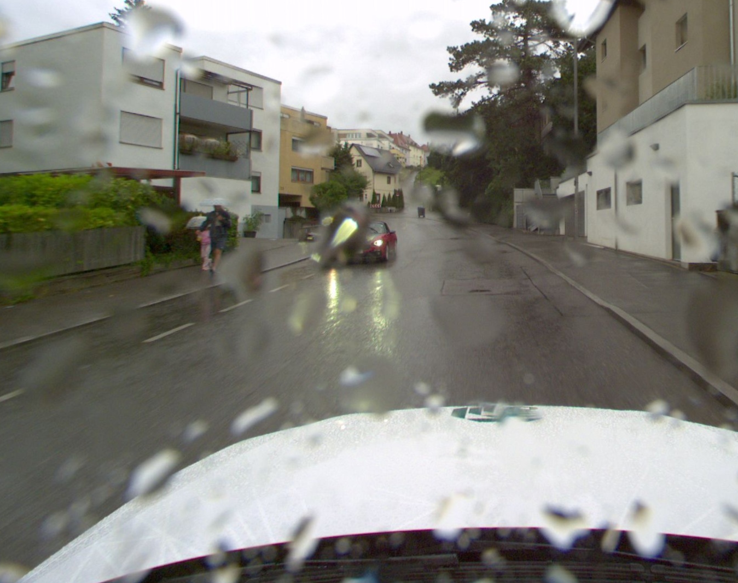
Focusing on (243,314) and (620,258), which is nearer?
(243,314)

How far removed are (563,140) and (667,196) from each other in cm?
2689

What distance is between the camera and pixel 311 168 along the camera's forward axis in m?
51.9

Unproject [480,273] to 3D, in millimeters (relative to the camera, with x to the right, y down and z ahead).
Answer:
(2697, -400, 12440)

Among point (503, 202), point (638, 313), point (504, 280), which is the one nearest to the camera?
point (638, 313)

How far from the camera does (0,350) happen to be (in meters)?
7.32

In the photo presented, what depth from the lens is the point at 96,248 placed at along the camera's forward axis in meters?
12.0

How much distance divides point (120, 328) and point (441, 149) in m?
56.4

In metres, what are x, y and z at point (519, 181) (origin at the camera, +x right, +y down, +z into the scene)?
(11.57, -8.11, 38.53)

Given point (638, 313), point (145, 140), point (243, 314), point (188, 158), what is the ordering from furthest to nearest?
point (188, 158)
point (145, 140)
point (243, 314)
point (638, 313)

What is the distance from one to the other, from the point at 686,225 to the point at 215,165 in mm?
24267

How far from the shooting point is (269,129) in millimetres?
36696

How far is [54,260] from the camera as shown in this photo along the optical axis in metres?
11.0

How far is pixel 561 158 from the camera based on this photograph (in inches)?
1482

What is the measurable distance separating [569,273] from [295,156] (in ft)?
138

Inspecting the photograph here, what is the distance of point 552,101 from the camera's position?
34007 millimetres

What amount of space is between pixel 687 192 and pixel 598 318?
6.01 m

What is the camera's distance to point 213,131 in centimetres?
3122

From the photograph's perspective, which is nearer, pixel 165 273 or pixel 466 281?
pixel 466 281

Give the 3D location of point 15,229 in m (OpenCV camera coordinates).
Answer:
(-6.06, -1.21, 11.02)

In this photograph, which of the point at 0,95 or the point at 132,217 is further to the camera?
the point at 0,95

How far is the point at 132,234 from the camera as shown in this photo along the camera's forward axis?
1308cm

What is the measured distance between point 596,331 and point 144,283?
9680 millimetres
